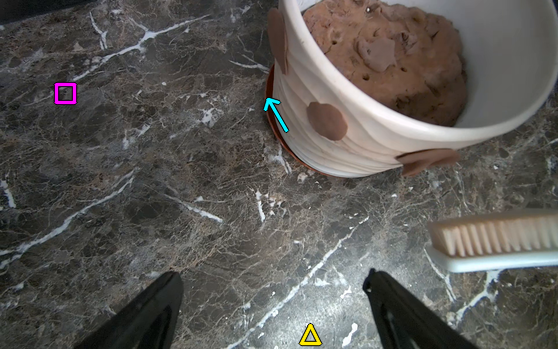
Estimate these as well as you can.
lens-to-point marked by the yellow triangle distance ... 24 cm
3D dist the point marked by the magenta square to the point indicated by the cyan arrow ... 29 cm
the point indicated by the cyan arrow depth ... 28 cm
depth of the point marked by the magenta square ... 28 cm
